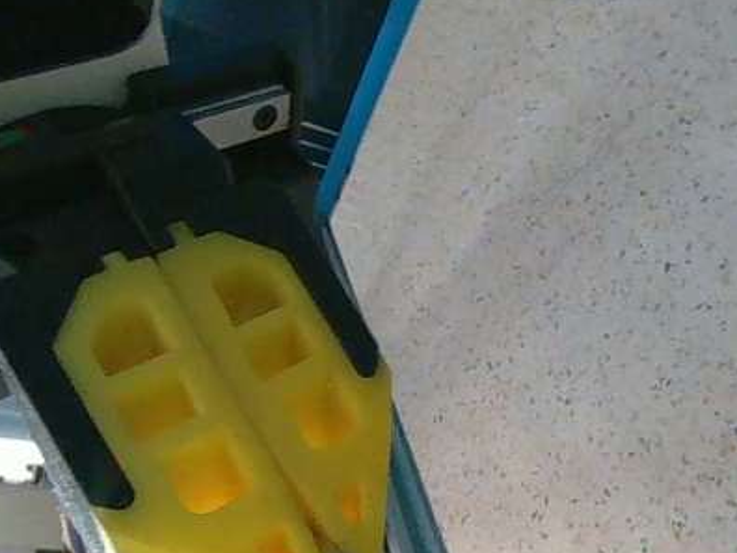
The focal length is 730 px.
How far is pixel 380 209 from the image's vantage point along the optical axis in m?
0.574

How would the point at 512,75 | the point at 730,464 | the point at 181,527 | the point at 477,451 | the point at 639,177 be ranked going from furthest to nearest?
the point at 512,75, the point at 477,451, the point at 639,177, the point at 730,464, the point at 181,527

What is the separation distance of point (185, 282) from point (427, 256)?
369 mm

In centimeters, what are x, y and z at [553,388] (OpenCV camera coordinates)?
(8.5, 5.2, 32.9)

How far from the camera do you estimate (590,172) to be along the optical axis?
342 millimetres

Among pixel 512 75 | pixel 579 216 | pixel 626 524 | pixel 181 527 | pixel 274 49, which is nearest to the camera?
pixel 181 527

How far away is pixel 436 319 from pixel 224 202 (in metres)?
0.331

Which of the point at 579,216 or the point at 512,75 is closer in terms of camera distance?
the point at 579,216

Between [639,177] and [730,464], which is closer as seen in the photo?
[730,464]

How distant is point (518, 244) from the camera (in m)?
0.384

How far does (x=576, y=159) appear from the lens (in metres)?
0.355

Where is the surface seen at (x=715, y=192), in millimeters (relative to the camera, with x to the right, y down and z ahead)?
(130, -31, 269)

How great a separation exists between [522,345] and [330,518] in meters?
0.267

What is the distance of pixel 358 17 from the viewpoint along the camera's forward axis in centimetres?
69.2

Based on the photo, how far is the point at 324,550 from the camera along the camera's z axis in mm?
103

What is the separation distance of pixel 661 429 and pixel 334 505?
197 millimetres

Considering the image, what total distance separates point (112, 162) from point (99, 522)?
59mm

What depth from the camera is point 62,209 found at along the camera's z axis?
12.5cm

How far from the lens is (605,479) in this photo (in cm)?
28.4

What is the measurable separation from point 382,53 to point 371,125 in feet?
0.275

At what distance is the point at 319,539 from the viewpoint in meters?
0.104

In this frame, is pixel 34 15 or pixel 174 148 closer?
pixel 34 15

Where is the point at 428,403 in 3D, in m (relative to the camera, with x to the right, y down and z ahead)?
(0.036, 0.076, 0.432)
